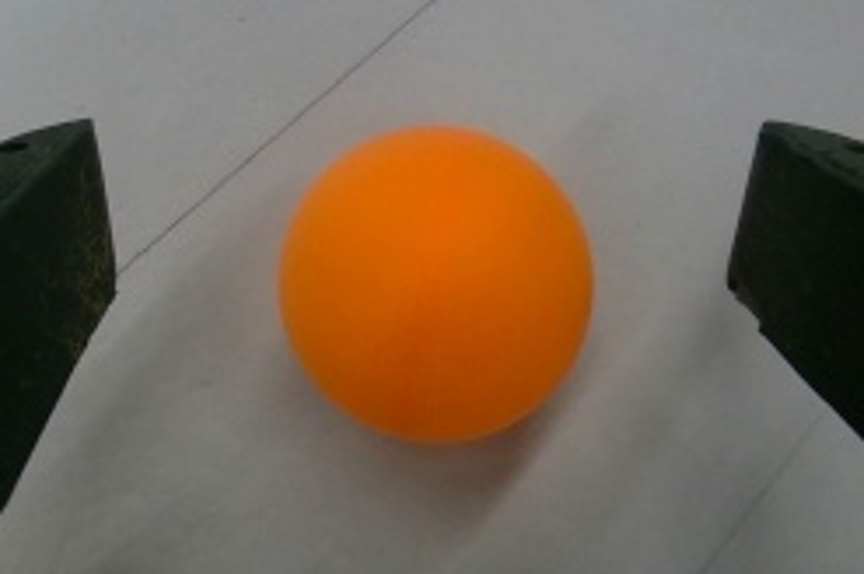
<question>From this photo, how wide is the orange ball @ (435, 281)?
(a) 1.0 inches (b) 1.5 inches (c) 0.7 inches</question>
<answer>(b) 1.5 inches</answer>
